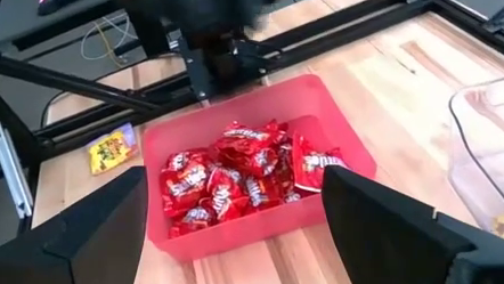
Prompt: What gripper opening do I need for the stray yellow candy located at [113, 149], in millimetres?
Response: 81 millimetres.

